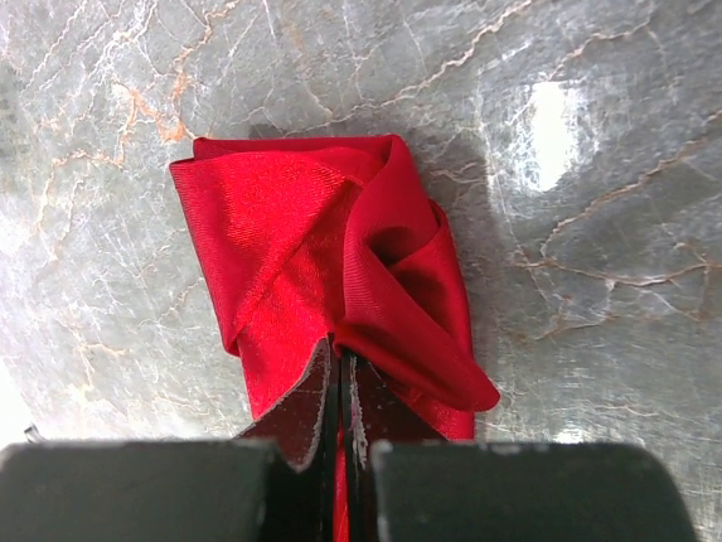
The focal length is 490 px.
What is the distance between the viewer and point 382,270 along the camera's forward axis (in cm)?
11.8

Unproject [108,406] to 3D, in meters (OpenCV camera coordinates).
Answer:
(-0.184, 0.099, 0.350)

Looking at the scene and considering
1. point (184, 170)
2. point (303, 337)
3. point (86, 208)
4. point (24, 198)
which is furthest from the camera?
point (24, 198)

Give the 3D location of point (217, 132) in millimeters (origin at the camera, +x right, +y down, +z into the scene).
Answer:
(-46, -45, 159)

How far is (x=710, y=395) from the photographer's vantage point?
0.324 ft

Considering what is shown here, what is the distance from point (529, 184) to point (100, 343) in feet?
0.96

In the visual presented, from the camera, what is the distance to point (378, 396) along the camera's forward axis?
0.10 metres

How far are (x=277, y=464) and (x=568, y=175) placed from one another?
0.280 ft

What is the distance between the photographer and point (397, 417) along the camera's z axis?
0.09 metres

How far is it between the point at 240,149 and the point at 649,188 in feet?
0.34

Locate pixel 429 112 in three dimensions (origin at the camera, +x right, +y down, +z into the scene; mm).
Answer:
(15, -36, 112)

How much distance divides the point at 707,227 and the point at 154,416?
30.0 centimetres

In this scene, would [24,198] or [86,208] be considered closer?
[86,208]

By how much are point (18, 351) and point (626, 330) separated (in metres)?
0.53

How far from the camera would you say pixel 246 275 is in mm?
152

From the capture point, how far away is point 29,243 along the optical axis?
31.7 cm

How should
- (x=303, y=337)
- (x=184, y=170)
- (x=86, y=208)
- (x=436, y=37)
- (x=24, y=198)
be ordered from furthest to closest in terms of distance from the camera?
(x=24, y=198) → (x=86, y=208) → (x=303, y=337) → (x=184, y=170) → (x=436, y=37)

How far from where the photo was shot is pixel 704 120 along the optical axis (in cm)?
8.3

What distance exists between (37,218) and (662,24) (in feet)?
1.06

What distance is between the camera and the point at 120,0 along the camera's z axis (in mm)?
163

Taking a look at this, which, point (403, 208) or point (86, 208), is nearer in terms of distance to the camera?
point (403, 208)

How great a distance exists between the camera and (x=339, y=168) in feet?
0.41

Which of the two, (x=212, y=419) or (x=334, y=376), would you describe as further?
(x=212, y=419)
